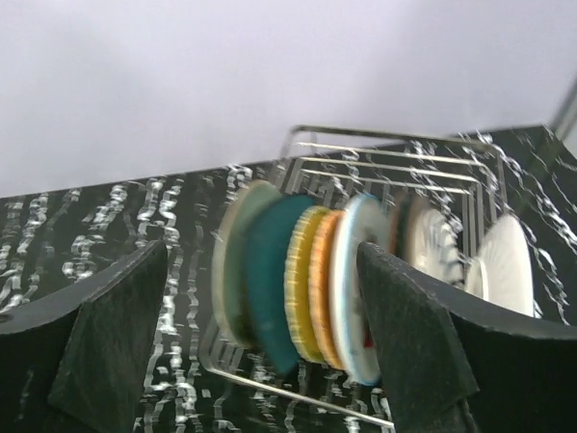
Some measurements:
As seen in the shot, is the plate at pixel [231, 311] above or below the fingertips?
Below.
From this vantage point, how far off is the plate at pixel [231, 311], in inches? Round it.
15 inches.
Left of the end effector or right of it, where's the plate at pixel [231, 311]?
Left.
